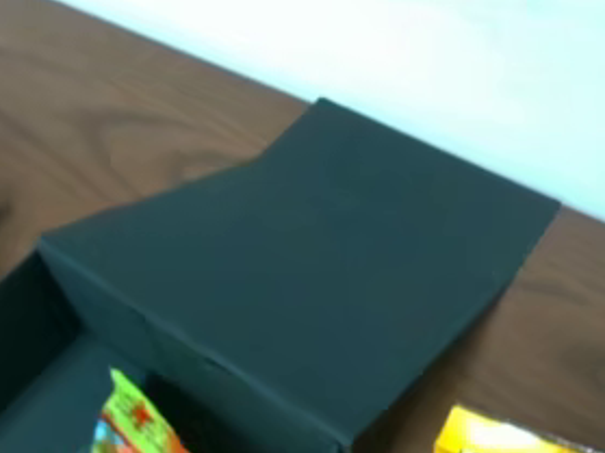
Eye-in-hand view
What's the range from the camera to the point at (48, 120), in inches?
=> 22.3in
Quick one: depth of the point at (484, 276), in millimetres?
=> 422mm
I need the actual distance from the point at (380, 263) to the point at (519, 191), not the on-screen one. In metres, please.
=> 0.125m
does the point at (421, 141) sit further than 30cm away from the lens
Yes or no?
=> yes
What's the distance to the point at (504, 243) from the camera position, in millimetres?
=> 442mm
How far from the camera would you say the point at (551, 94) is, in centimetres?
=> 44.6cm
